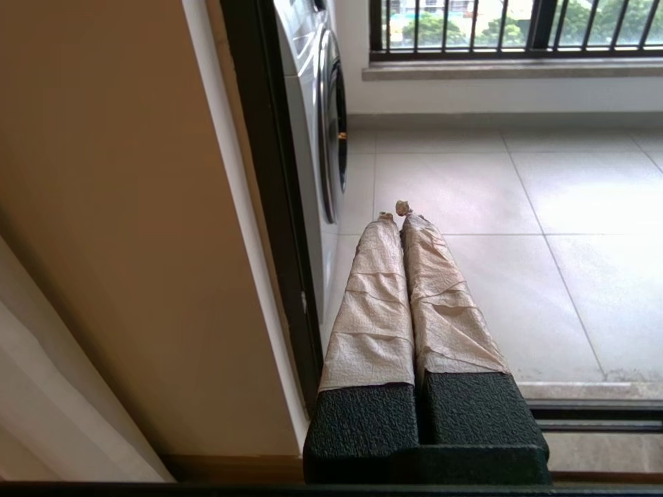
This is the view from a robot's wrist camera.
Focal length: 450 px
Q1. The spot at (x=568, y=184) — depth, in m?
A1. around 1.898m

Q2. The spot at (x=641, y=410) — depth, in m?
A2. around 1.021m

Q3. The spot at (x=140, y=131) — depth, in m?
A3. around 0.478m

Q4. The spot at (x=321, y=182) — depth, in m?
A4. around 1.094m

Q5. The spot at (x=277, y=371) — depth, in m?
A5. around 0.757m

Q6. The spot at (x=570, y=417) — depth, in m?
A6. around 1.047m

